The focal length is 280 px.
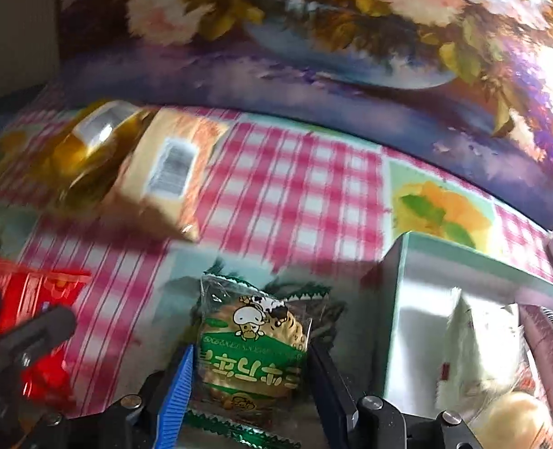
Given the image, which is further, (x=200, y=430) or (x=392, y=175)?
(x=392, y=175)

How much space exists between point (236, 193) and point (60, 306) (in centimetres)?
12.5

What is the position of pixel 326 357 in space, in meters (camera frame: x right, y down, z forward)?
(0.020, 0.050, 0.097)

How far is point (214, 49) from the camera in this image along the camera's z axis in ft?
0.671

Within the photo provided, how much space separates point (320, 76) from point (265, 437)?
24.4 centimetres

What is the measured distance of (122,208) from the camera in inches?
5.33

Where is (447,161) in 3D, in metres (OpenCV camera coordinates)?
(0.156, -0.064, 0.217)

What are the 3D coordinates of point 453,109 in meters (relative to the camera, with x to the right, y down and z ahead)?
(0.150, -0.104, 0.187)

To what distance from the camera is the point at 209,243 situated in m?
0.158

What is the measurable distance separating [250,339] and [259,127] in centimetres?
17.6

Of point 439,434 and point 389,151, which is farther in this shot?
point 389,151

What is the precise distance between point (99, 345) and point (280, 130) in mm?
204

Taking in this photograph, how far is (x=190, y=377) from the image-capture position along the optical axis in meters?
0.097

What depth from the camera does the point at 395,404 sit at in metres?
0.111

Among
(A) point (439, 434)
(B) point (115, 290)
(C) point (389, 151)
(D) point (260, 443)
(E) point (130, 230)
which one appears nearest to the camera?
(A) point (439, 434)

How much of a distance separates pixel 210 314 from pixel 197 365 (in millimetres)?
24

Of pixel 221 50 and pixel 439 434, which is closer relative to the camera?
pixel 439 434

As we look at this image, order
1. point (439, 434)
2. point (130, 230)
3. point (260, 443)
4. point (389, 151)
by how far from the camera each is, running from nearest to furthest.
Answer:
1. point (439, 434)
2. point (260, 443)
3. point (130, 230)
4. point (389, 151)

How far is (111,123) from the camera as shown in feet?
0.556

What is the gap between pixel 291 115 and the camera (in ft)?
0.763

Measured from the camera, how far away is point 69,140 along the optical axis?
151 millimetres

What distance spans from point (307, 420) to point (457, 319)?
9.7 centimetres

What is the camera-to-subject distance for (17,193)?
0.586ft
